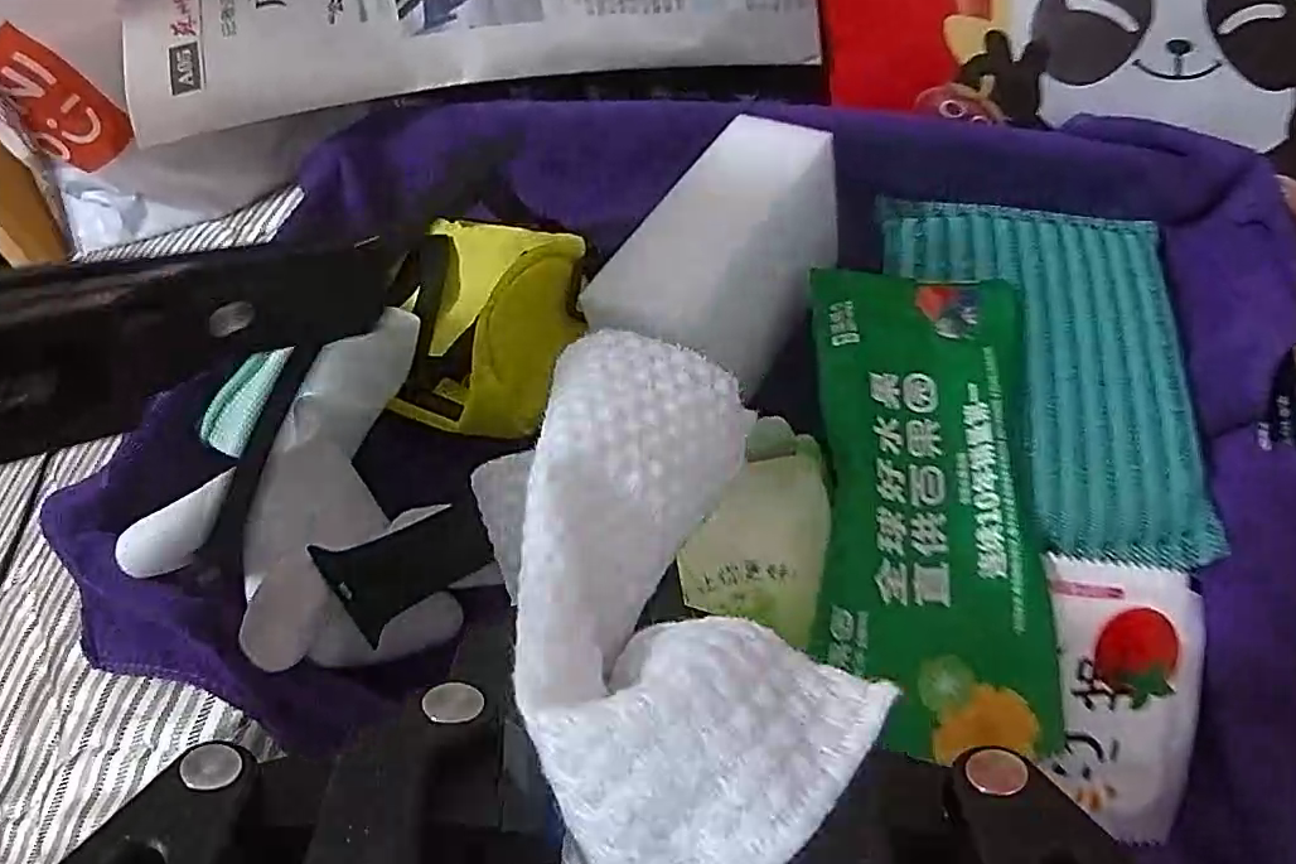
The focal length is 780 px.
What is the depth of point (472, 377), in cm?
20.4
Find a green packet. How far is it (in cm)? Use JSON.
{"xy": [928, 505], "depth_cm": 15.5}
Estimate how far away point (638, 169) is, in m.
0.263
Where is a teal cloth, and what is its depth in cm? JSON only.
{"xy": [1092, 379], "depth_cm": 16.6}
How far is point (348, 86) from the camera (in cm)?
27.8
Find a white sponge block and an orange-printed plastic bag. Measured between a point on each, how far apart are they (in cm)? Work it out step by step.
White sponge block: pixel (714, 252), depth ~ 17.8 cm
Orange-printed plastic bag: pixel (58, 101), depth ~ 27.0 cm
Gap across the image ~ 28.2 cm
Depth gap = 27.0 - 17.8 = 9.2 cm
Distance = sqrt(gap across the image**2 + depth gap**2) = sqrt(28.2**2 + 9.2**2) = 29.7 cm
